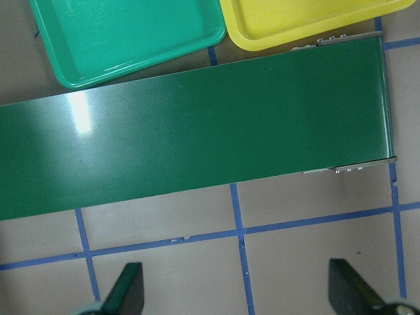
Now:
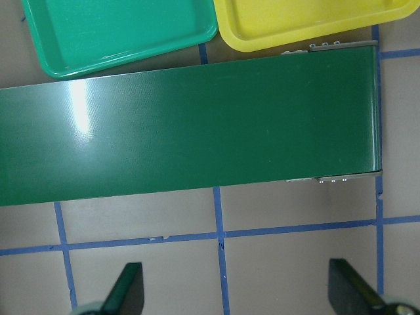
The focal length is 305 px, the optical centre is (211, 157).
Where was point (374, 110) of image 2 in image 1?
[384, 98]
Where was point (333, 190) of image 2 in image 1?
[349, 179]
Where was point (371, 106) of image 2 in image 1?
[382, 94]
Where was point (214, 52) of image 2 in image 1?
[224, 54]
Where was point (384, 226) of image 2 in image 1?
[401, 212]
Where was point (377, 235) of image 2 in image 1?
[394, 222]
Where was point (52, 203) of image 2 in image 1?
[73, 211]
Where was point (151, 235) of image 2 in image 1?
[172, 236]
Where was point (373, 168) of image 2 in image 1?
[386, 155]
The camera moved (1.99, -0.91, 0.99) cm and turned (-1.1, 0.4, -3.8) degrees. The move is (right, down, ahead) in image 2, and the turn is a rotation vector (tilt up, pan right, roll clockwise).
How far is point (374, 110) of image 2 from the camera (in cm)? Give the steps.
Match in image 1: (384, 98)
Lens distortion: small
Without the rotation = (384, 98) rotated by (1.1, -0.4, 3.8) degrees = (386, 104)
Parallax in x = 386 - 374 = 12 px
Pixels from centre = 386 - 211 = 175 px
Depth = (focal length × move right - pixels from centre × move ahead) / parallax = (305 × 1.99 - 175 × 0.99) / 12 = (606.95 - 173.25) / 12 = 433.7 / 12 = 36.1 cm
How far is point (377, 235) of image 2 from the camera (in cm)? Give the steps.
Match in image 1: (394, 222)
Lens distortion: small
Without the rotation = (394, 222) rotated by (1.1, -0.4, 3.8) degrees = (386, 227)
Parallax in x = 386 - 377 = 9 px, too small to triangulate
Depth ≈ 45.8 cm
